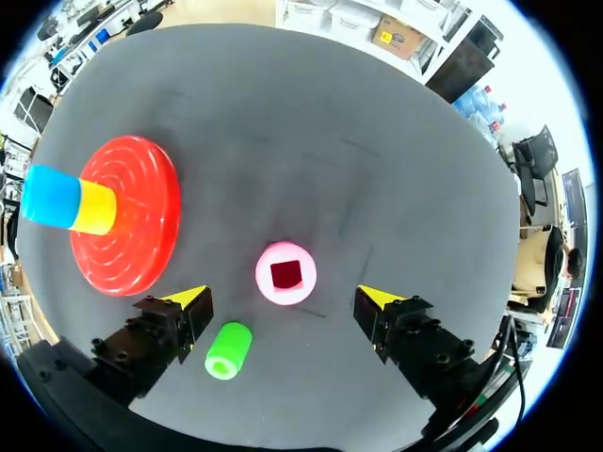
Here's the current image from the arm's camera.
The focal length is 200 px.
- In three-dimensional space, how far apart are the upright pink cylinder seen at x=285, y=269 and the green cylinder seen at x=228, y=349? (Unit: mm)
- Around 73 millimeters, point to point.
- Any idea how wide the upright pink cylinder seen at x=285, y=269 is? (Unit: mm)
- 34 millimeters wide.
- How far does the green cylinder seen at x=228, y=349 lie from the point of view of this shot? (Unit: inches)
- Close to 4.4 inches.
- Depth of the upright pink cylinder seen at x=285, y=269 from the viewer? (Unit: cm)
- Estimated at 11.1 centimeters.
